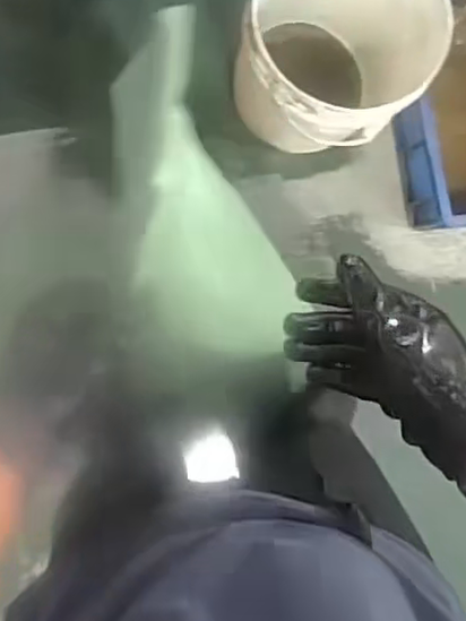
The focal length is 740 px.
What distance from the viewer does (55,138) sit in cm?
131.0

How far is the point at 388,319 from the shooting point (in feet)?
1.61

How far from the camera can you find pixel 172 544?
0.49 meters

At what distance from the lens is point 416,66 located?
120.1cm

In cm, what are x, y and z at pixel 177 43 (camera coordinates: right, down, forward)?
(-5.0, -24.0, 63.0)

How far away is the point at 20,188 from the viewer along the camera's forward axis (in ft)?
4.29

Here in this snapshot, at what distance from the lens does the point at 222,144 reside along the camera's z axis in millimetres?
1374

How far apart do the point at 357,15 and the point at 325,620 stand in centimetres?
106.2

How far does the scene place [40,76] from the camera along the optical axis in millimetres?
1368

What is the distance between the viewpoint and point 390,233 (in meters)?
1.42

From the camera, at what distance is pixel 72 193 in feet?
4.39

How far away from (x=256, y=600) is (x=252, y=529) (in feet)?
0.24

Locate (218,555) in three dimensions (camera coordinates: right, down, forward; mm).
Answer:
(-10, 136, 458)

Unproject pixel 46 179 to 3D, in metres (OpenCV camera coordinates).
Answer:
(-0.343, -0.241, 1.315)
